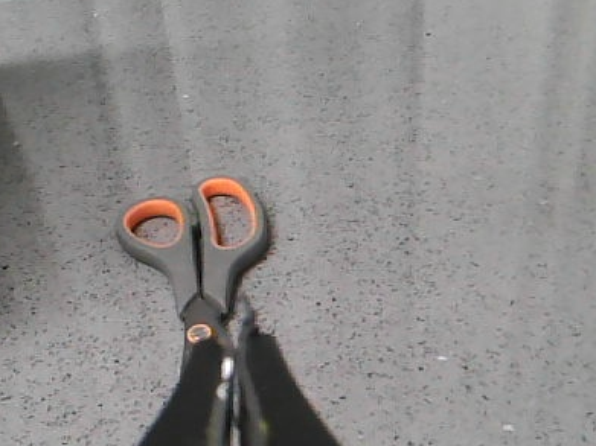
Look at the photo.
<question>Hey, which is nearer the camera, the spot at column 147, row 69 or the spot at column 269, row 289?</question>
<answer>spot at column 269, row 289</answer>
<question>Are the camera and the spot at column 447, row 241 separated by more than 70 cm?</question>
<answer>No.</answer>
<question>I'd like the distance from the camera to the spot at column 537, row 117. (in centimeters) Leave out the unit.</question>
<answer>46.9</answer>
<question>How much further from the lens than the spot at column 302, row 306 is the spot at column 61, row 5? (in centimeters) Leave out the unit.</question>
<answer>33.5</answer>
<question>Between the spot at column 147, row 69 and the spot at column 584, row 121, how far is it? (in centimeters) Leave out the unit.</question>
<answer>30.8</answer>
